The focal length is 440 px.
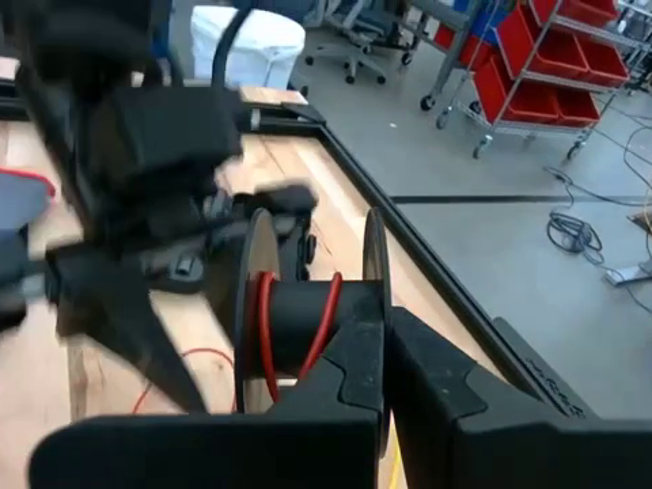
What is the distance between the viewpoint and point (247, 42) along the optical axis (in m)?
1.57

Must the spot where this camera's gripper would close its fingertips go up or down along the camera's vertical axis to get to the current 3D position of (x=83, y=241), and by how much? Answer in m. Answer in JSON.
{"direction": "up", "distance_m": 0.021}

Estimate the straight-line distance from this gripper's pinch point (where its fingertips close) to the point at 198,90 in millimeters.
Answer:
128

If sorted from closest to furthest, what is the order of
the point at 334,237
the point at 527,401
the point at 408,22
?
1. the point at 527,401
2. the point at 334,237
3. the point at 408,22

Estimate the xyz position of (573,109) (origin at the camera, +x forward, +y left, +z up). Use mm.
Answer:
(3229, -1865, 1016)

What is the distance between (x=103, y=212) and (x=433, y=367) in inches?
6.84

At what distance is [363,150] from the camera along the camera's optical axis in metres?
2.56

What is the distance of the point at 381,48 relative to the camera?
3857 mm

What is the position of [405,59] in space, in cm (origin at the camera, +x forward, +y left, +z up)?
(426.8, -77.7, 180.6)

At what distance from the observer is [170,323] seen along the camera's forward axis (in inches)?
14.50

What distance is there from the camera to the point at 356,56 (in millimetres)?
3593

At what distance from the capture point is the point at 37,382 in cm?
30.4

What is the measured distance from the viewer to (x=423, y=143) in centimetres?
291.0

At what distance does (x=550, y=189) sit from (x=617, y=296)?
1019 mm

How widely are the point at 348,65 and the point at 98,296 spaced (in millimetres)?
3742

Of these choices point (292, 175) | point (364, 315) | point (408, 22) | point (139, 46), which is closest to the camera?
point (364, 315)

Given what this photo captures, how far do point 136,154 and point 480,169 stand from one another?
2919mm

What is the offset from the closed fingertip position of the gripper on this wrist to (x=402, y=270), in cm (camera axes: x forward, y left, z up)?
(40.0, -7.4, -1.2)

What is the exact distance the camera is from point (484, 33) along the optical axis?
2977 millimetres

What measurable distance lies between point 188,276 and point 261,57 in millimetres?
1427

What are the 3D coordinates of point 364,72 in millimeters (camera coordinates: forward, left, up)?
(3742, -332, 1461)

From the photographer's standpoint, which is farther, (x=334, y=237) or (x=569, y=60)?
(x=569, y=60)

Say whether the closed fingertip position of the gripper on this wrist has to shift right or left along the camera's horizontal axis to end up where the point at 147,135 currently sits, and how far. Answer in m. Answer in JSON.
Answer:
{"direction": "left", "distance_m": 0.082}

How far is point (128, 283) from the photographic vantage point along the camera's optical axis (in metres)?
0.19

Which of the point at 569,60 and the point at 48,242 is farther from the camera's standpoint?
the point at 569,60

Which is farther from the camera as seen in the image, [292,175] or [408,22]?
[408,22]

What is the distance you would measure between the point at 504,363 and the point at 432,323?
0.258 feet
